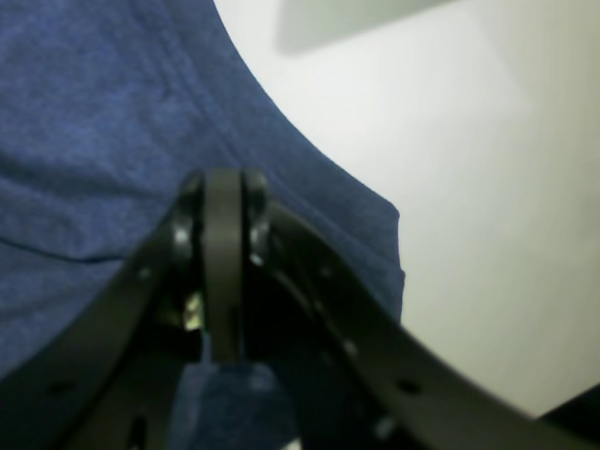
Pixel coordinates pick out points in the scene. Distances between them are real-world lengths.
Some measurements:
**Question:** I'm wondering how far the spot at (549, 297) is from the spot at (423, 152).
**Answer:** 8.9 centimeters

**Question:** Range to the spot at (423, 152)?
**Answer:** 21.7 centimeters

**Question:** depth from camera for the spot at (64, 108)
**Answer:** 18.5 centimeters

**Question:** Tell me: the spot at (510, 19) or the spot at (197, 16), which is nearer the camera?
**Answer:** The spot at (197, 16)

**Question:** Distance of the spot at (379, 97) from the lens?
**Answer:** 21.5 centimeters

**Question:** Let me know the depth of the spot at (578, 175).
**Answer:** 23.0 centimeters

